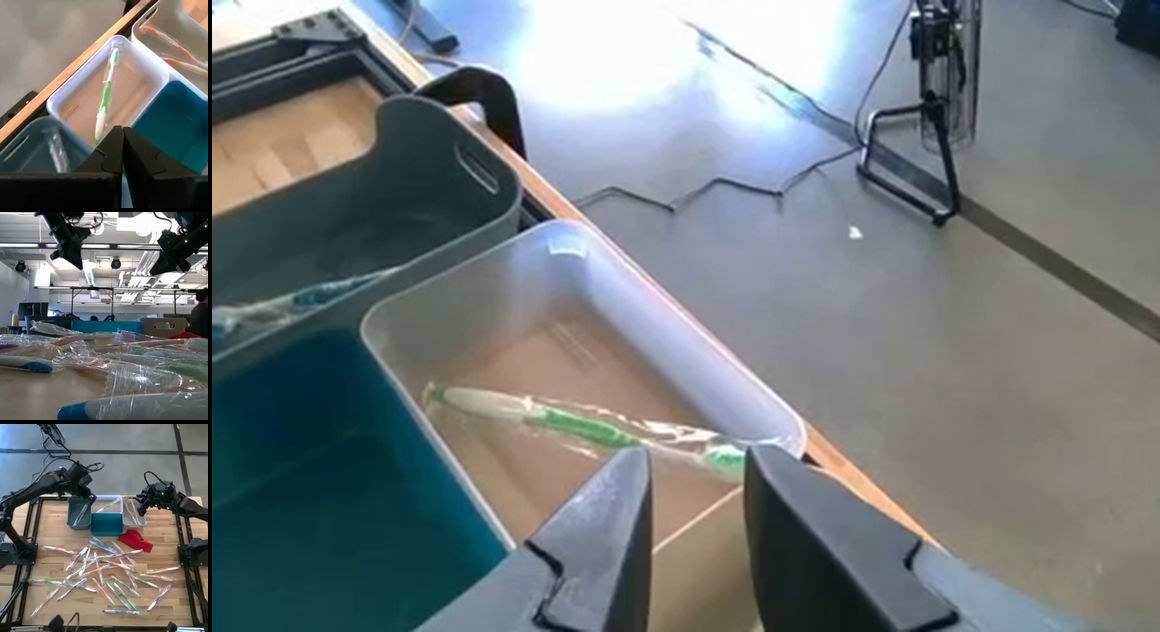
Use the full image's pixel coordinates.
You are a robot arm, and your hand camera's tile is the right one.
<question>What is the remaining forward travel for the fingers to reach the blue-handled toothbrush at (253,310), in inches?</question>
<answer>About 12.4 inches.</answer>
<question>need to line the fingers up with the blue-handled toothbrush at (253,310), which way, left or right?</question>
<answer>Left.</answer>
